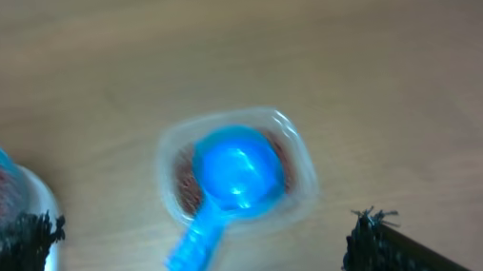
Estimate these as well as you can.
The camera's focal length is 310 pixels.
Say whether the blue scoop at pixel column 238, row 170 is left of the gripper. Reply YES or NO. NO
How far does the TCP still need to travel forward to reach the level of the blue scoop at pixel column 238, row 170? 0.239 metres
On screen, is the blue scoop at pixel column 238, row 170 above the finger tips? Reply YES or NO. YES
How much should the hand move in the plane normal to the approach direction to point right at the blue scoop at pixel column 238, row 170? right: 0.041 metres, then down: 0.137 metres
